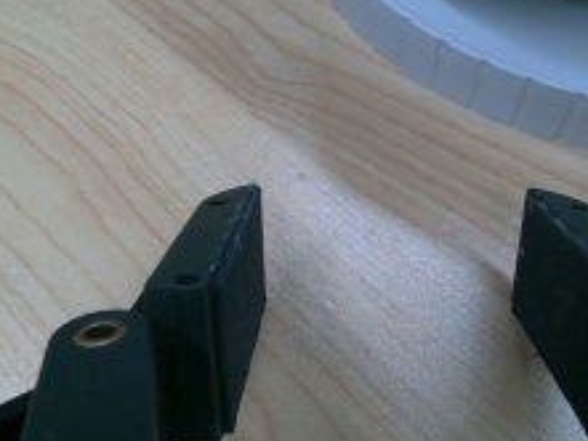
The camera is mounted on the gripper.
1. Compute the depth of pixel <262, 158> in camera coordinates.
Approximately 4.9 inches.
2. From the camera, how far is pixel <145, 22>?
Approximately 5.8 inches.
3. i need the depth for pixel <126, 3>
Approximately 6.0 inches.
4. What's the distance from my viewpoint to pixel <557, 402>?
Approximately 3.8 inches.
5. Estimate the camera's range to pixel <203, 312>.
Approximately 2.7 inches.
